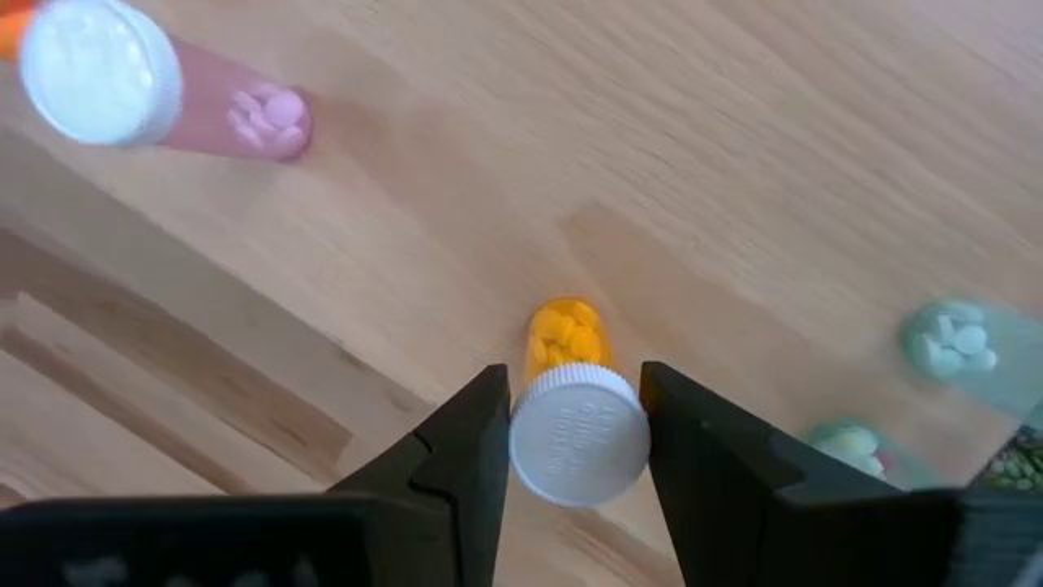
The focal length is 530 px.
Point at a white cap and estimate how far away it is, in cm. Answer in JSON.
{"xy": [577, 421], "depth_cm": 9.2}
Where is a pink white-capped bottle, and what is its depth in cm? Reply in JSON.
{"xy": [127, 88], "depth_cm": 9.4}
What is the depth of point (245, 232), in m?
0.162
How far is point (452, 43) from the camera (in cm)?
14.8
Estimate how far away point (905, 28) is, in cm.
13.9
